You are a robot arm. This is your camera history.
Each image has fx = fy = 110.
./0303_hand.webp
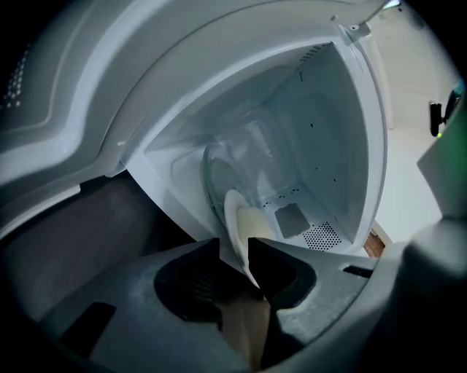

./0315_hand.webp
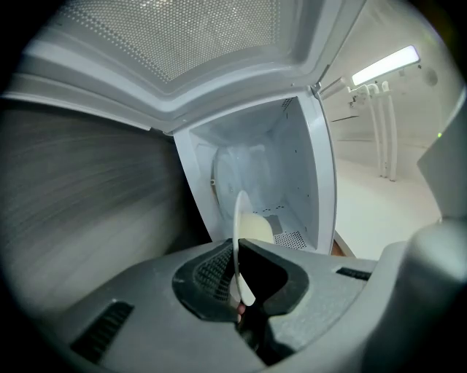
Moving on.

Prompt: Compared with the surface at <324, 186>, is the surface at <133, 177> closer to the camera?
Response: yes

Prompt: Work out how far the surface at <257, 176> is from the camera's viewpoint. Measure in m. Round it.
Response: about 0.43 metres

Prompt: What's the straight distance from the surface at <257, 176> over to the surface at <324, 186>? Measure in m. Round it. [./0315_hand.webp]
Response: about 0.29 metres

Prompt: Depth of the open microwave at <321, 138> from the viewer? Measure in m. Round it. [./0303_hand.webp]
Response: about 0.15 metres

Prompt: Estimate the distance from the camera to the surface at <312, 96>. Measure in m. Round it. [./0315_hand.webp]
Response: about 0.12 metres

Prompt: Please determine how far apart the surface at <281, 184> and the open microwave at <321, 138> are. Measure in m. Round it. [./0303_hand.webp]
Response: about 0.23 metres

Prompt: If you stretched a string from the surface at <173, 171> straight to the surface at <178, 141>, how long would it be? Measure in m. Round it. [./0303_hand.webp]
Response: about 0.04 metres

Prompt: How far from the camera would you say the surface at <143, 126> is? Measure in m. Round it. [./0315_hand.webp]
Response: about 0.11 metres

